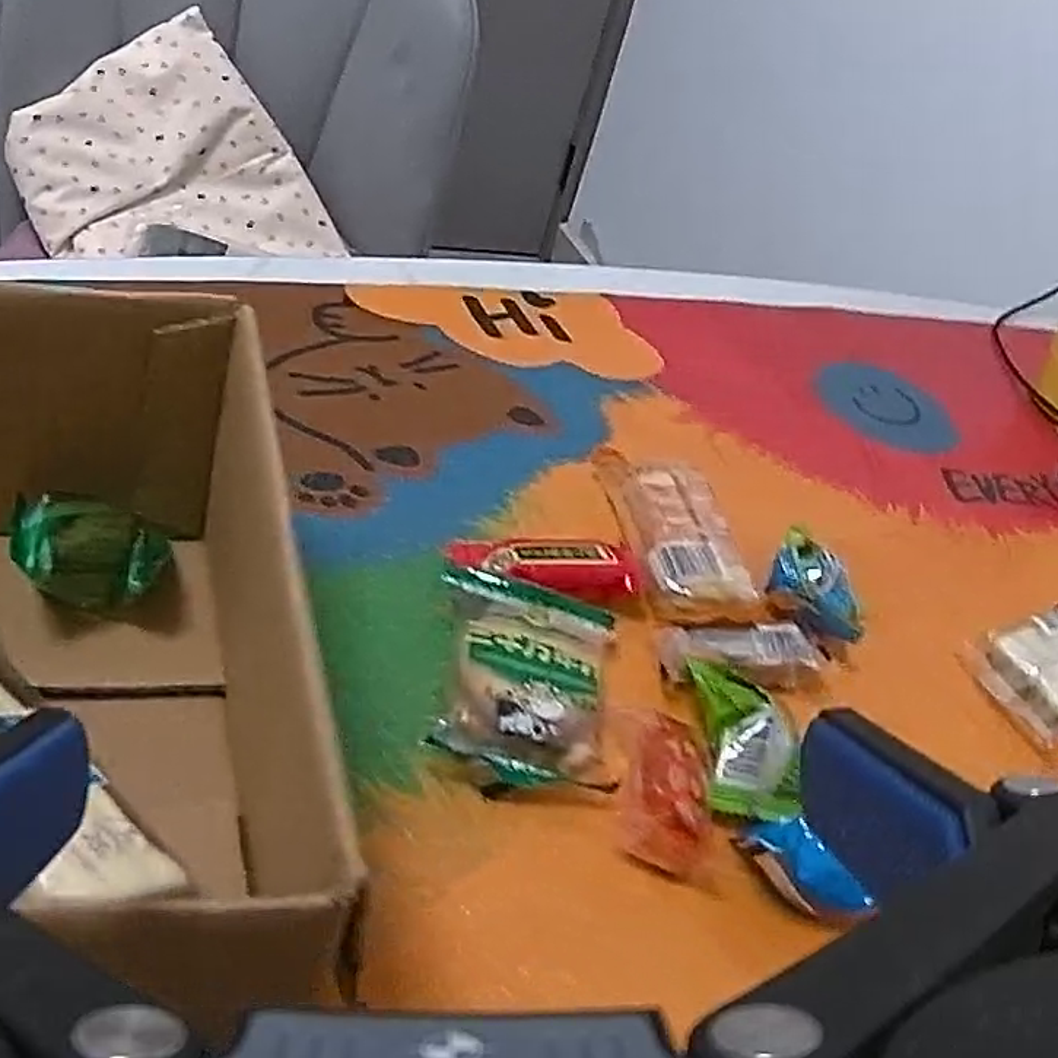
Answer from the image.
**Which way sideways should the green snack packet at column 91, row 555 move so that it sits halfway across the photo horizontally?**
right

**Would a 1.8 in gap between the fingers be too small for the green snack packet? Return a boolean.**
false

